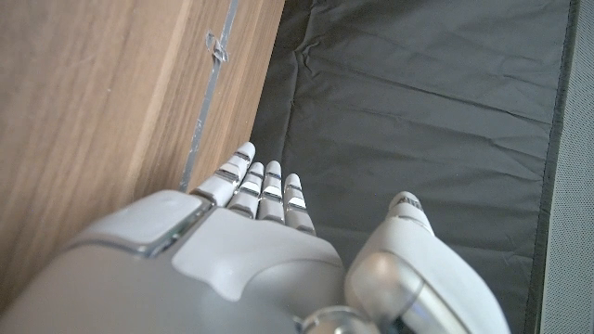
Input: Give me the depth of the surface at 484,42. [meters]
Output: 0.579
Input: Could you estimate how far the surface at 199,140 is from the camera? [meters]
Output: 0.236
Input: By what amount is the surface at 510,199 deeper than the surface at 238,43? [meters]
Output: 0.283
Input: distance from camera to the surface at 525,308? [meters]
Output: 0.553
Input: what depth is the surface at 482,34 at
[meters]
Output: 0.579
